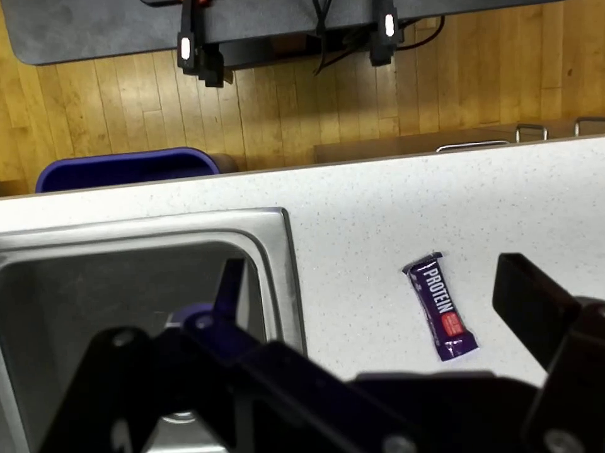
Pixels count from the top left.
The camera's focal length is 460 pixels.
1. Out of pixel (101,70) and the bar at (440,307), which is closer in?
The bar at (440,307)
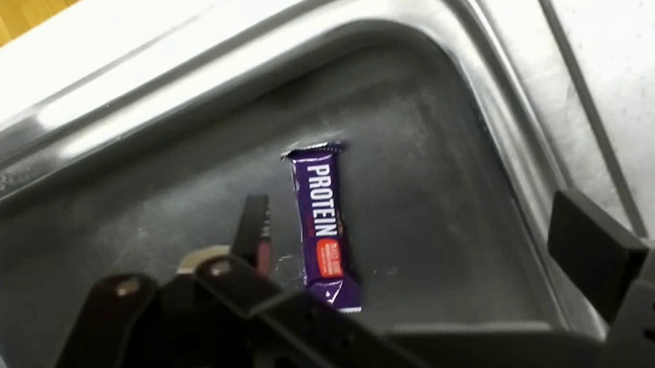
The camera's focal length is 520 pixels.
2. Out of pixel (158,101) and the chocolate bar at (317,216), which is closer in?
Pixel (158,101)
